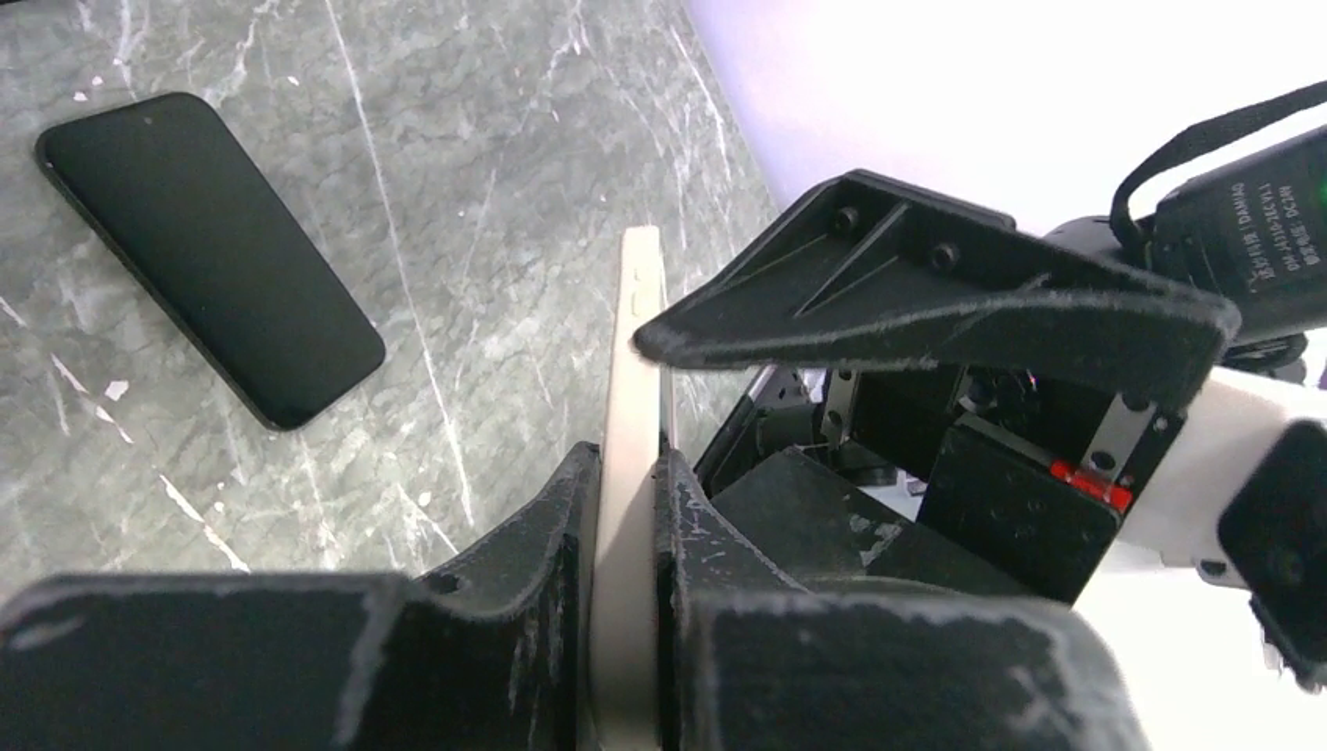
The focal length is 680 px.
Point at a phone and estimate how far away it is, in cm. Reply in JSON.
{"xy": [158, 179], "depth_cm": 28.2}
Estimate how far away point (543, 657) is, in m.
0.067
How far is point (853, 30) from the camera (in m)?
0.658
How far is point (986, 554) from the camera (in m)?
0.205
